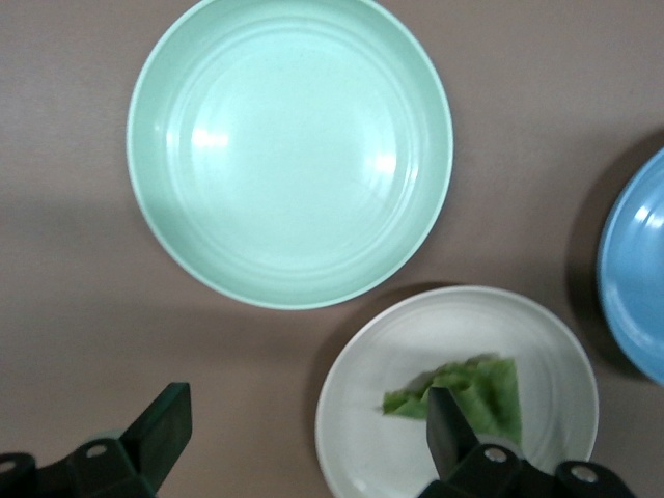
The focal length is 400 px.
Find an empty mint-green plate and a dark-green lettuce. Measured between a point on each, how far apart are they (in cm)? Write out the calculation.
Empty mint-green plate: pixel (291, 150), depth ~ 26.4 cm
Dark-green lettuce: pixel (478, 392), depth ~ 27.5 cm
Offset in the image plane ~ 20.7 cm
Depth offset = 27.5 - 26.4 = 1.1 cm
Distance = sqrt(offset in the image plane**2 + depth offset**2) = sqrt(20.7**2 + 1.1**2) = 20.7 cm
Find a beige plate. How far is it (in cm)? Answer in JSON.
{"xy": [393, 455], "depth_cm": 29.8}
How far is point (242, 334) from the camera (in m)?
0.287
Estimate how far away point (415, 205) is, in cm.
26.2
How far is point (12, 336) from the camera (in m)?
0.279
